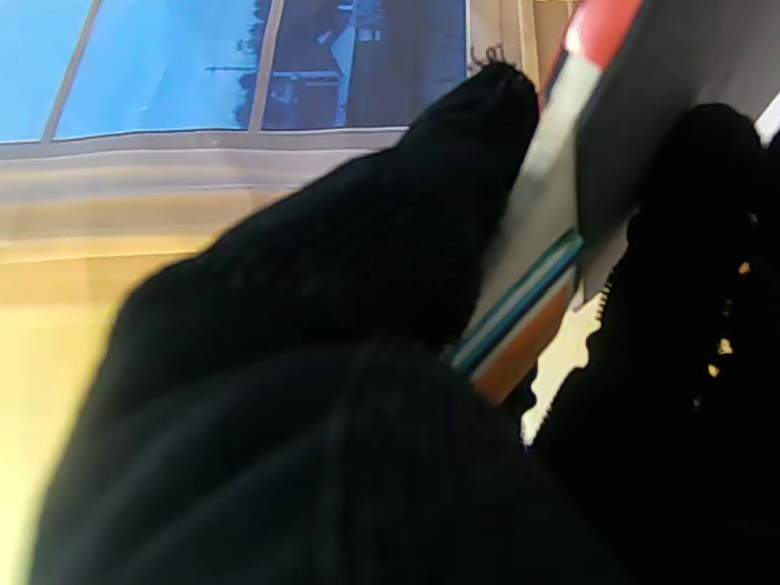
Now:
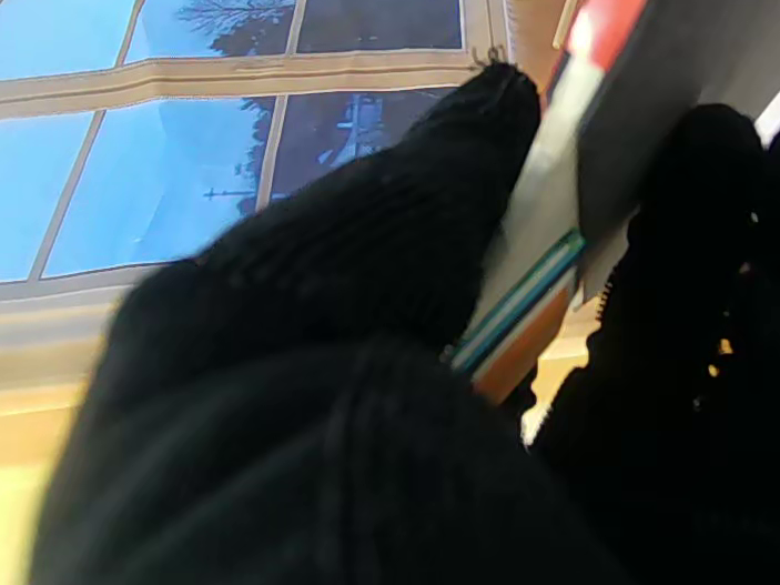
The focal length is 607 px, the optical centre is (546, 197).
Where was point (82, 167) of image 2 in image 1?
[88, 37]
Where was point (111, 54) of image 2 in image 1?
out of view
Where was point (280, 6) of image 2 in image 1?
out of view
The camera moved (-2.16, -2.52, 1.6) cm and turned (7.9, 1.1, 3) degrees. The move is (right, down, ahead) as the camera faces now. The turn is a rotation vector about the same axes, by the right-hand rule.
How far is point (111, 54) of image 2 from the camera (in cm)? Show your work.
In image 1: out of view, so can't triangulate
Depth ≈ 77.0 cm
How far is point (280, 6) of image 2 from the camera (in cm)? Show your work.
In image 1: out of view, so can't triangulate
Depth ≈ 85.0 cm
